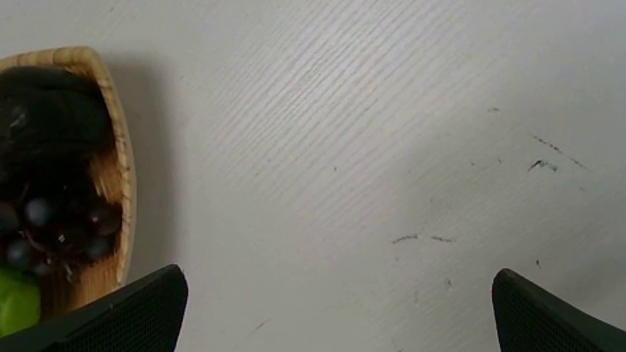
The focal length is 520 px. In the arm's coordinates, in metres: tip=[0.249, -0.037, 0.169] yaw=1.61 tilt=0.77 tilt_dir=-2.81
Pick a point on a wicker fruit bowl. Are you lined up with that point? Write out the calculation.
Wicker fruit bowl: pixel (113, 176)
Where the gripper would land if lowered straight down: (420, 208)
Gap right in the picture ≈ -0.187 m
Gap up in the picture ≈ 0.013 m
Picture right, in the arm's axes = (cos(yaw), sin(yaw)) = (cos(1.61), sin(1.61)) = (-0.039, 0.999)
Picture up, in the arm's axes = (-sin(yaw), cos(yaw)) = (-0.999, -0.039)
Move = gap right × picture right + gap up × picture up = -0.187 × (-0.039, 0.999) + 0.013 × (-0.999, -0.039) = (-0.006, -0.187) m
Target = tip + move = (0.249, -0.037) + (-0.006, -0.187) = (0.243, -0.224) m
Length of the move = √((-0.006)² + (-0.187)²) = 0.187 m
Lined up (within 0.02 m)? 0.187 ≥ 0.02, so no
